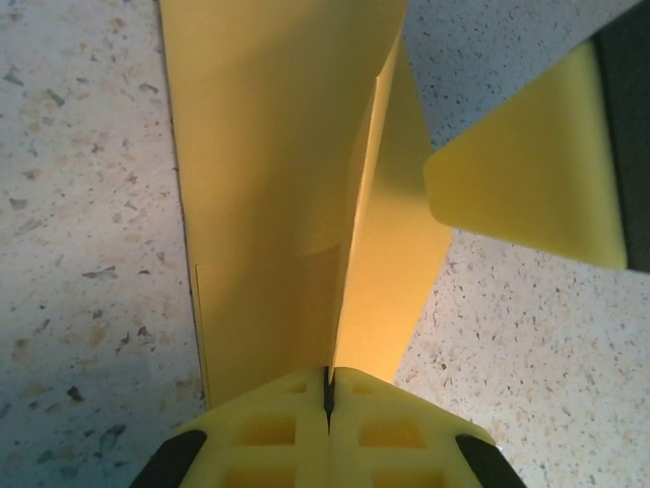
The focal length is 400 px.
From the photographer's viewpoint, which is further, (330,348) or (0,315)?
(330,348)

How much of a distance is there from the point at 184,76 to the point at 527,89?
8.9 centimetres

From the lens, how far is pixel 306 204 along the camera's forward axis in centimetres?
12.1

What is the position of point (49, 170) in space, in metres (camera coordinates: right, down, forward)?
(-0.063, -0.017, 0.090)

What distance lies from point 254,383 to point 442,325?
7.2 centimetres

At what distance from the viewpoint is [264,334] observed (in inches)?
4.17

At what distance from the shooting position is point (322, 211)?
0.12 metres

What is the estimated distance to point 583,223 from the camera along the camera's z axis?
61 mm

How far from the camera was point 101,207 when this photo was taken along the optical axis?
0.09m

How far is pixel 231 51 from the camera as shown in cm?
11.9

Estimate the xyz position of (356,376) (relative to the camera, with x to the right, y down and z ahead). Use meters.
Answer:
(0.007, 0.028, 0.083)

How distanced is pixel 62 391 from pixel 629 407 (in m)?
0.24

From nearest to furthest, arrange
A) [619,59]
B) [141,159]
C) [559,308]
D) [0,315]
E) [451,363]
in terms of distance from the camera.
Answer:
[619,59] → [0,315] → [141,159] → [451,363] → [559,308]

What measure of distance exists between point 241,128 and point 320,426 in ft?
0.28

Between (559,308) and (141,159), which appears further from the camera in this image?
(559,308)

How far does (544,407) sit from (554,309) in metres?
0.04

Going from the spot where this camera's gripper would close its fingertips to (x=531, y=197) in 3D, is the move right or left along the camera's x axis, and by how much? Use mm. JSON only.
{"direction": "right", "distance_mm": 34}

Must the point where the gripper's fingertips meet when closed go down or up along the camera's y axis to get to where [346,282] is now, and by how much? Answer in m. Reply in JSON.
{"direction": "up", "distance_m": 0.023}

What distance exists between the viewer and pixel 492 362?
0.15 meters

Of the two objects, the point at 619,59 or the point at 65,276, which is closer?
the point at 619,59

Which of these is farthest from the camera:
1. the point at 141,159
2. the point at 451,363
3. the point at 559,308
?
the point at 559,308

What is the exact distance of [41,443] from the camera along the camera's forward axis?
0.08 m

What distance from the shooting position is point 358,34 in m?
0.15

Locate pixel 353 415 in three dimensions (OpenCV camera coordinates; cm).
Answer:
(0.5, 3.0, 6.8)

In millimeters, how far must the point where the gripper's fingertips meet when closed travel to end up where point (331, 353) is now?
15

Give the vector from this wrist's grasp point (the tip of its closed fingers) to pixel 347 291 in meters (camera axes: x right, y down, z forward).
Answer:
(0.006, -0.020, 0.028)
